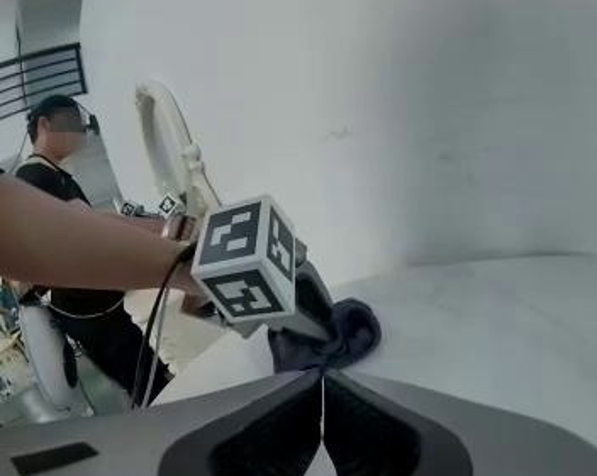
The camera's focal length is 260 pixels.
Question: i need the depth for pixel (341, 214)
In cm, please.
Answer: 56.1 centimetres

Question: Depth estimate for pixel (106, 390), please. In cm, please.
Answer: 154.7 centimetres

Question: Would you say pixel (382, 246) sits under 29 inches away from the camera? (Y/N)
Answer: Y

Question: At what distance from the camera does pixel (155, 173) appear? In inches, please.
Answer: 50.0 inches

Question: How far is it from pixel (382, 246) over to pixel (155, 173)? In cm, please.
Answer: 125.2 centimetres

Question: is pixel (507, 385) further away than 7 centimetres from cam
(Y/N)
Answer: Y

